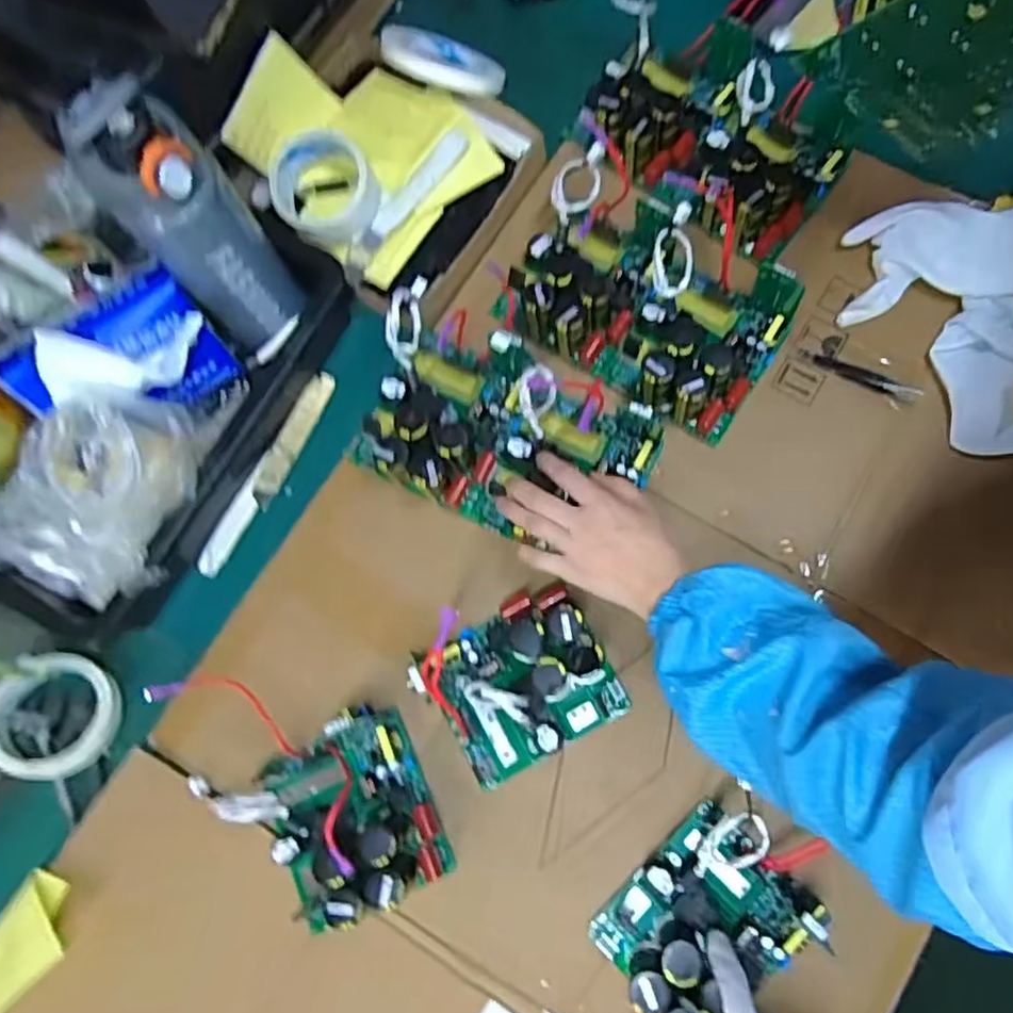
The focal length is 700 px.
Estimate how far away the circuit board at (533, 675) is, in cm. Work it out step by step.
Edge pixels: (419, 695), (581, 607)
Real size across the line of sight ≈ 14.6 cm
Size in the image = √((581 - 419)² + (695 - 607)²) = 184 px
Distance = focal length · real size / size in the image = 700 · 14.6 / 184 = 55.5 cm
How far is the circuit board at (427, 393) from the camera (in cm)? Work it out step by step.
Edge pixels: (409, 293), (409, 491)
Real size across the line of sight ≈ 16.8 cm
Size in the image = 491 - 293 = 198 px
Distance = focal length · real size / size in the image = 700 · 16.8 / 198 = 59.4 cm
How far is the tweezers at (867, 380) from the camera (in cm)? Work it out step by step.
Edge pixels: (800, 350), (916, 400)
Real size across the line of sight ≈ 11.2 cm
Size in the image = √((916 - 800)² + (400 - 350)²) = 126 px
Distance = focal length · real size / size in the image = 700 · 11.2 / 126 = 62.2 cm
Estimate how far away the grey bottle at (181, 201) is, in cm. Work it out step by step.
Edge pixels: (74, 99), (294, 332)
Real size across the line of sight ≈ 23.4 cm
Size in the image = √((294 - 74)² + (332 - 99)²) = 320 px
Distance = focal length · real size / size in the image = 700 · 23.4 / 320 = 51.2 cm
